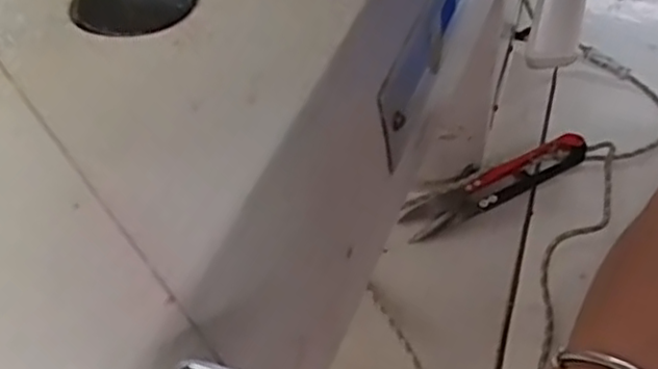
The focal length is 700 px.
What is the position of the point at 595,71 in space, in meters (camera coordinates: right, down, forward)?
(0.164, -0.070, 0.431)

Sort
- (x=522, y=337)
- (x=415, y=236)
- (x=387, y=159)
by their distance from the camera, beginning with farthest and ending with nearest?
(x=415, y=236), (x=522, y=337), (x=387, y=159)

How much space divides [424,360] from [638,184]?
0.514ft

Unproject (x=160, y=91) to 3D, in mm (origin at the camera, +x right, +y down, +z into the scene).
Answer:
(-26, -14, 108)

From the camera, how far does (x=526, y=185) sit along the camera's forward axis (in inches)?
14.47

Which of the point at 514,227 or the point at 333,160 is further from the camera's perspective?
the point at 514,227

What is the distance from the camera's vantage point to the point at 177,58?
113mm

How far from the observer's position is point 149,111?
4.12 inches

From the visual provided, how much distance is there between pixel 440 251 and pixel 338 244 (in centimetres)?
22.3

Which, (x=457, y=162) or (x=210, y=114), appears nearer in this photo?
(x=210, y=114)

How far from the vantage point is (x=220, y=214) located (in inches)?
3.90

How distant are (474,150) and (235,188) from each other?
276 mm

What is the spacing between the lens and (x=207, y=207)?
0.098m

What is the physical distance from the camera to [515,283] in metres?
0.341

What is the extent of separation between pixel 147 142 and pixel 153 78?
0.014 m

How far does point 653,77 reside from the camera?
41.6cm

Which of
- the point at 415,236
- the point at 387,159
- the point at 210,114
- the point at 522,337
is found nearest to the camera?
the point at 210,114

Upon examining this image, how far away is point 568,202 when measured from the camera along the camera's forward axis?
1.227 ft

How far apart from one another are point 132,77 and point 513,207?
28.9 cm

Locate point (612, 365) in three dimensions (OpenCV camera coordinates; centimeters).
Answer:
(10.1, 6.5, 24.9)

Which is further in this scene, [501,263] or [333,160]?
[501,263]

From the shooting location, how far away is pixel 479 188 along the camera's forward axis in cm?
37.1
